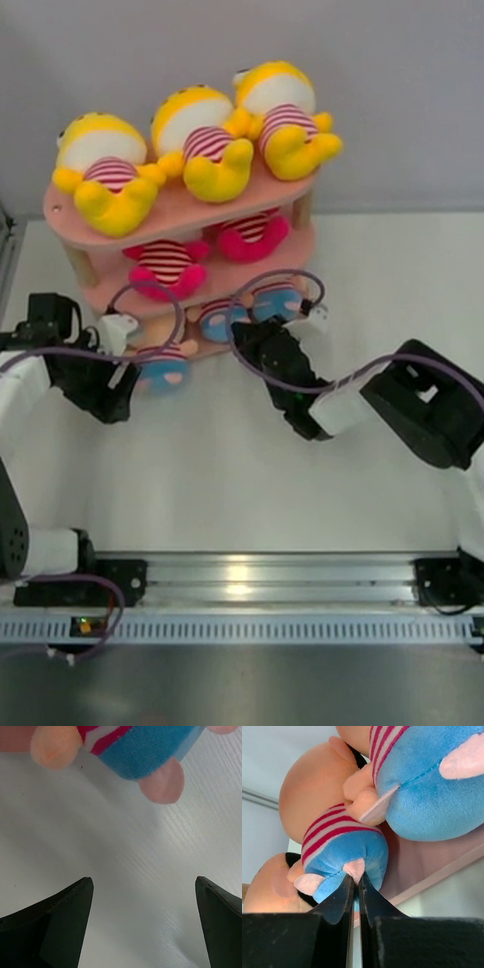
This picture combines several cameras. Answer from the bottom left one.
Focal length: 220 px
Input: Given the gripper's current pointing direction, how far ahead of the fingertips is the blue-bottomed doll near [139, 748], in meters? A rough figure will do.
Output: 0.03 m
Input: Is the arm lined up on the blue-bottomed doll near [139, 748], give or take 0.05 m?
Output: no
